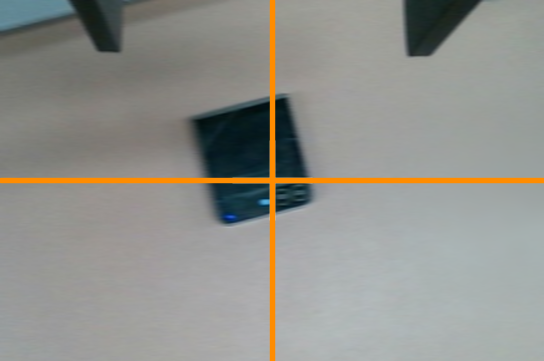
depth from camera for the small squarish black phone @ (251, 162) Approx. 36cm.
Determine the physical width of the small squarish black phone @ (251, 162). Approx. 7cm.
